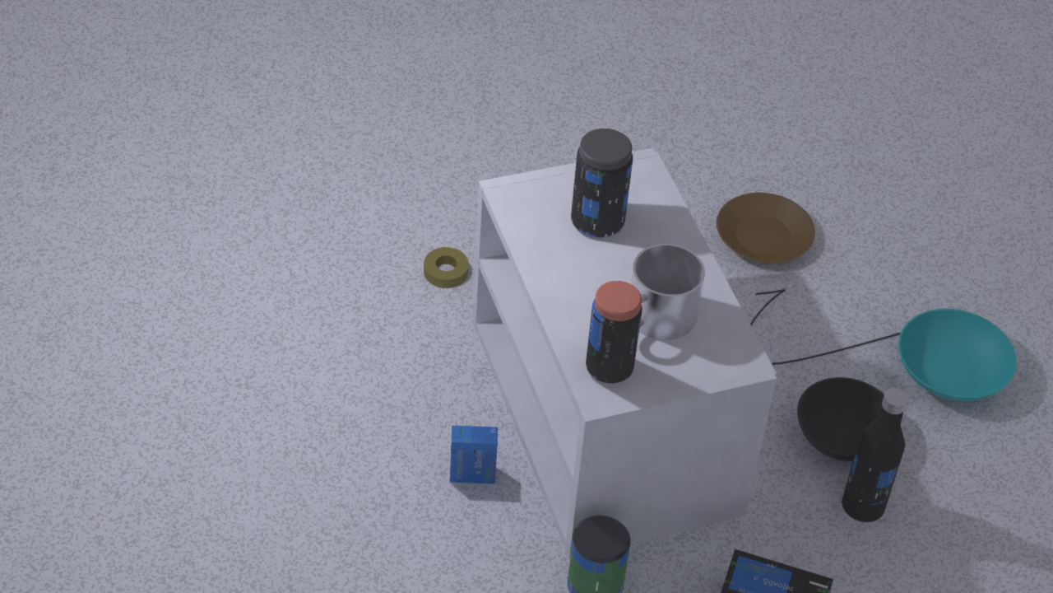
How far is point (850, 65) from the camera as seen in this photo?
10.690 feet

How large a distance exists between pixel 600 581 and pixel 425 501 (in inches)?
11.36

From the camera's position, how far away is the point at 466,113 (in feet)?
10.256

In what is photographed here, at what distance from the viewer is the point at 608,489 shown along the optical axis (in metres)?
2.452

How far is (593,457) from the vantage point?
7.840 ft

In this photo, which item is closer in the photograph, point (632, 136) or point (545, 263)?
point (545, 263)

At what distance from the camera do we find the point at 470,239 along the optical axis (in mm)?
2933

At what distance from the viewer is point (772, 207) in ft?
9.834

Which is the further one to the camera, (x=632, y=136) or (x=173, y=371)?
(x=632, y=136)

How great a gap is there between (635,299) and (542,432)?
429 mm

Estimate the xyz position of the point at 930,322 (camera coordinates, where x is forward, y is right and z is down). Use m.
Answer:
(2.827, 0.595, 0.038)

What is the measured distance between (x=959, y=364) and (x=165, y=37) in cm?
140.9

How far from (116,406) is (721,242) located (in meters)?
0.948

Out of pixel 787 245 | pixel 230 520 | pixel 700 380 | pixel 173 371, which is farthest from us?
pixel 787 245

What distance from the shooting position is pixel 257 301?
2824 millimetres

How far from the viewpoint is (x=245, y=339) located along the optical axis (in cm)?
277.2

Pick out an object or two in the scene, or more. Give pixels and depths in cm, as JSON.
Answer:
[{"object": "bowl", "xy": [957, 354], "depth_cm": 281.9}]

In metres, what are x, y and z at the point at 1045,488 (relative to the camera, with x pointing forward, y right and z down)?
(2.664, 0.721, 0.267)
